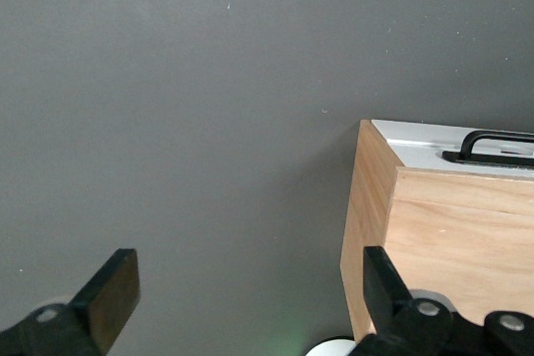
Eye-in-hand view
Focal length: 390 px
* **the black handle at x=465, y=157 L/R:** right
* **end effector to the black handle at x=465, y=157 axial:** 10.0 in
